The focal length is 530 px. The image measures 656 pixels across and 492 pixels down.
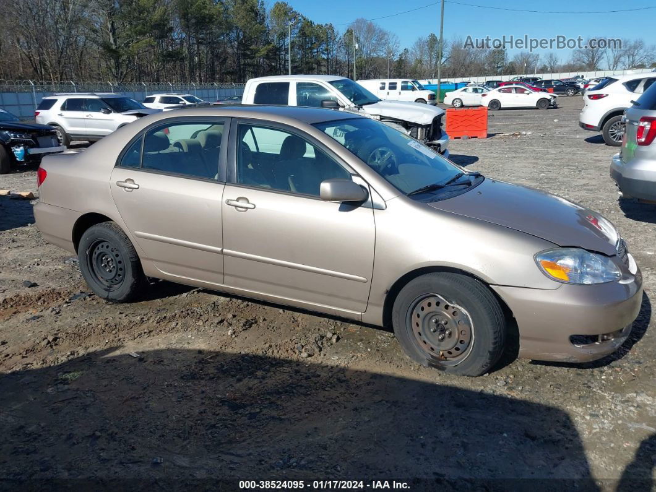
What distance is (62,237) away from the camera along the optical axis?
15.9 feet

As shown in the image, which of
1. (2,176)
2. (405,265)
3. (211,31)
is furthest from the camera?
(211,31)

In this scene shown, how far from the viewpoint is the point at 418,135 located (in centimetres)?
1063

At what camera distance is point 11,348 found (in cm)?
398

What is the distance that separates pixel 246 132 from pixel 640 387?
3203 mm

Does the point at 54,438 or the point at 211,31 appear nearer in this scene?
the point at 54,438

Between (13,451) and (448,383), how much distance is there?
8.17ft

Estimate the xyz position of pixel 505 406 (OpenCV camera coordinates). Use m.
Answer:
(1.04, 0.94, 3.12)

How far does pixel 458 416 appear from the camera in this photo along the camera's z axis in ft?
9.92

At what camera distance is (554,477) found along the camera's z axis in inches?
100

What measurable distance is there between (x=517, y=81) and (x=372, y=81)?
23949 mm

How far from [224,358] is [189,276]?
0.85 metres

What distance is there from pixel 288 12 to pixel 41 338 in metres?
80.8

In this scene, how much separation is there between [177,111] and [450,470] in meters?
3.50

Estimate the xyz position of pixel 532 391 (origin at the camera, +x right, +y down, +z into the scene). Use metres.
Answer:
(1.25, 0.89, 3.27)

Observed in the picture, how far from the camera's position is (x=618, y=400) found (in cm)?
316

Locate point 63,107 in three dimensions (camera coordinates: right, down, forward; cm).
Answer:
(-844, -442, 1698)

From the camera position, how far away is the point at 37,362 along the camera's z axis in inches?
148

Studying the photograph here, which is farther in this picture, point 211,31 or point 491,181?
point 211,31

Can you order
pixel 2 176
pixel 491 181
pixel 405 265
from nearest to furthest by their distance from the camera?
1. pixel 405 265
2. pixel 491 181
3. pixel 2 176

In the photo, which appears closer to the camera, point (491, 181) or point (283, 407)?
point (283, 407)

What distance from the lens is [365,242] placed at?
137 inches

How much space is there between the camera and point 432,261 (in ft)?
10.8
